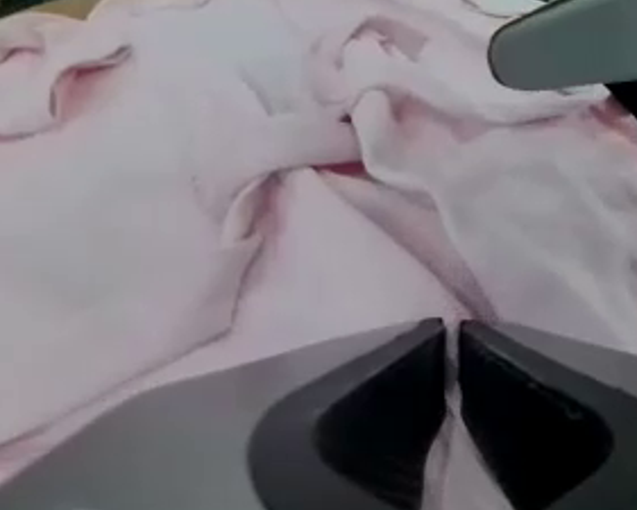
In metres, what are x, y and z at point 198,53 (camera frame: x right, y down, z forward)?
(-0.107, -0.154, 0.256)

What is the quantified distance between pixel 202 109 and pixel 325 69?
74 millimetres

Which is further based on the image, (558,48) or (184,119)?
(184,119)

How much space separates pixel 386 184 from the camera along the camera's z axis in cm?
14.7

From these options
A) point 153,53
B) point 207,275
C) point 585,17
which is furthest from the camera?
point 153,53

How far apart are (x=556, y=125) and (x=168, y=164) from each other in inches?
8.80

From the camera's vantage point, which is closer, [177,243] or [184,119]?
[177,243]

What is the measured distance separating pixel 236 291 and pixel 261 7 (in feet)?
1.122

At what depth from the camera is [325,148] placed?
15.5 centimetres

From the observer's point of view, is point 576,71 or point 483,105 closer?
point 576,71

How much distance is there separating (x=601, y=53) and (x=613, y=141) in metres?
0.142

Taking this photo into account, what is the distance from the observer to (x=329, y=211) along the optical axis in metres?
0.144

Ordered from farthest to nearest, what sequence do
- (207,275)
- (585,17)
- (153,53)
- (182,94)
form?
(153,53), (182,94), (207,275), (585,17)

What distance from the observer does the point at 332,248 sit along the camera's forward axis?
13.6 centimetres

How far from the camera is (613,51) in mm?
64

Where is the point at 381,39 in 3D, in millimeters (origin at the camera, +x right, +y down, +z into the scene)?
(36, -146, 203)

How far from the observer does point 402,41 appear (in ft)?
0.702

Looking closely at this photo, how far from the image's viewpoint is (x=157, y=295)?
126mm

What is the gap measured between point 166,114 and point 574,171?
23.4 cm

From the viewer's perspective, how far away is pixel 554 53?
3.10 inches

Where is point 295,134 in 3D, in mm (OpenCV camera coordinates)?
(-12, -54, 157)

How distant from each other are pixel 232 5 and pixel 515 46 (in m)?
0.365

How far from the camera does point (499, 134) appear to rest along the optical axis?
164 millimetres
